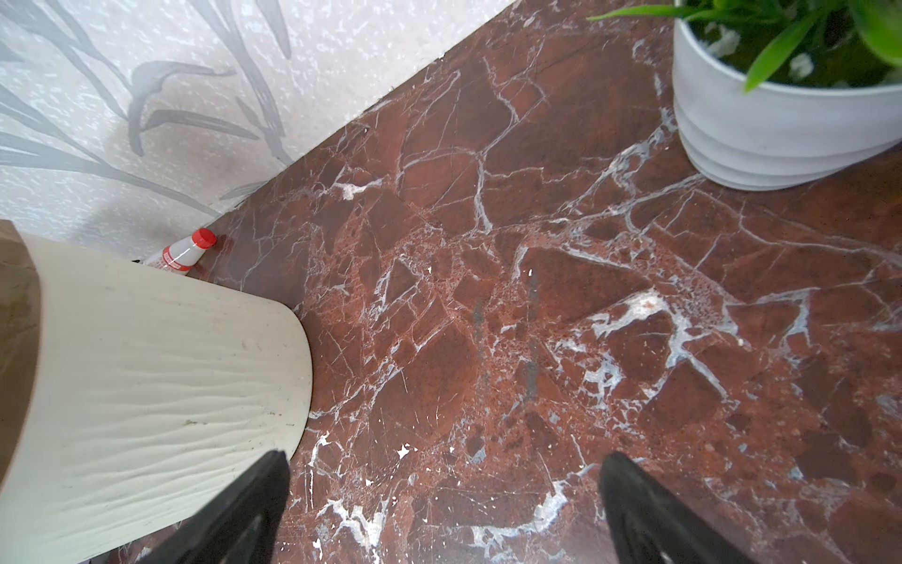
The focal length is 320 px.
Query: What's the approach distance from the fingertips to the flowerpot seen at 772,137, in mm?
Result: Around 100 millimeters to go.
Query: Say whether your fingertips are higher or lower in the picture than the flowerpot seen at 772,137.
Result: In the picture, the fingertips appear lower than the flowerpot seen at 772,137.
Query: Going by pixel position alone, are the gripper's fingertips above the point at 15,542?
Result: Yes.
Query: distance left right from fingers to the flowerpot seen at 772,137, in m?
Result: Close to 0.155 meters to the right.
